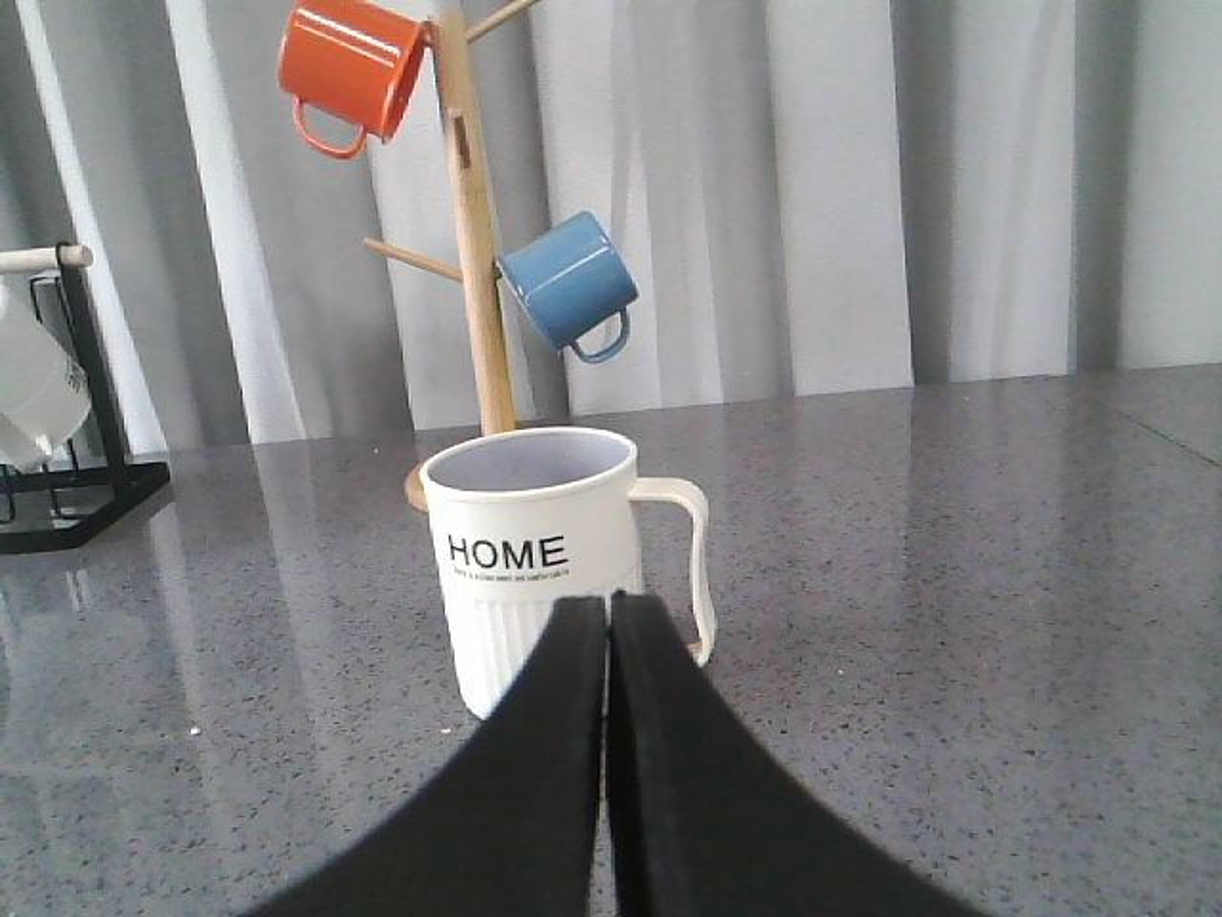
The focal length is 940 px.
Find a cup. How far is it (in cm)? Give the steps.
Position in the image: (569, 281)
Opposite edges: (531, 319), (625, 267)
Span in the image = √((625 - 531)² + (319 - 267)²) = 107 px
Real span ≈ 6.8 cm
Depth = focal length · real span / span in the image = 940 · 6.8 / 107 = 59.7 cm
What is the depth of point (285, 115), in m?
0.741
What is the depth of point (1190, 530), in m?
0.470
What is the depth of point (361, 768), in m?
0.338
